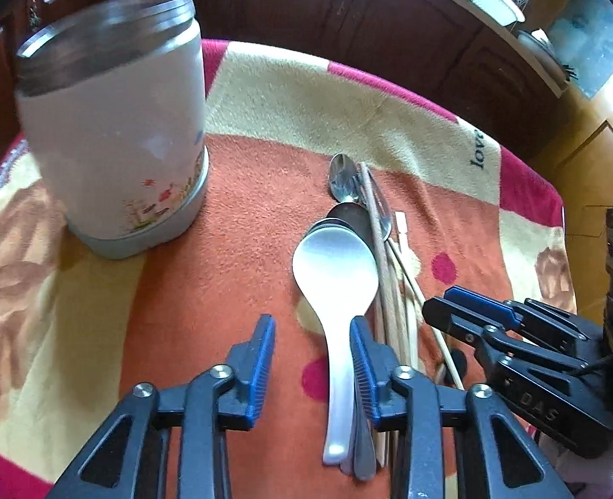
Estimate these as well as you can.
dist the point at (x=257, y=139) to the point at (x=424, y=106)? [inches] Around 7.0 in
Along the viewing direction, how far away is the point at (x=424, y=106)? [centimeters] Around 23.0 cm
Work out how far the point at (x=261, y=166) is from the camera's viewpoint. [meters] Around 0.191 m
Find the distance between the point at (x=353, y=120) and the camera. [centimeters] Around 21.6 cm
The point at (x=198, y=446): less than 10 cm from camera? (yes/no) Yes
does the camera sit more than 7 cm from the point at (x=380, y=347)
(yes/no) Yes
